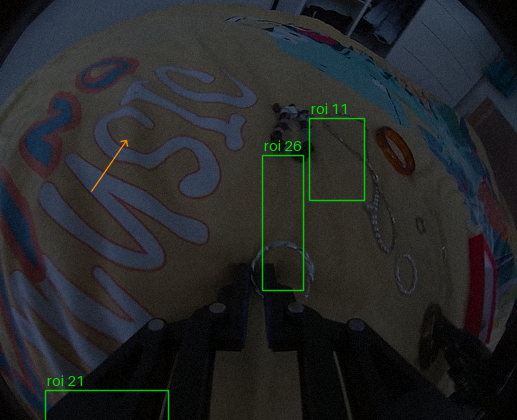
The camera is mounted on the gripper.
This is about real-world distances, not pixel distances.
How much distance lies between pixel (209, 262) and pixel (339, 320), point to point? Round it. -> 3 inches.
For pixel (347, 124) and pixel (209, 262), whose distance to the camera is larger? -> Pixel (347, 124).
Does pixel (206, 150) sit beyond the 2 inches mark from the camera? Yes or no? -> Yes.
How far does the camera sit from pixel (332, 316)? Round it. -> 4 inches.
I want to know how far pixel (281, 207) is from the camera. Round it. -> 5 inches.
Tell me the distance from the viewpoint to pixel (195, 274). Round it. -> 4 inches.
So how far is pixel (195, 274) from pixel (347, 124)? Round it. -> 8 inches.
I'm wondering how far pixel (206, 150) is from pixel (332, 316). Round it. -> 5 inches.
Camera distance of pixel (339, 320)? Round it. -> 4 inches.
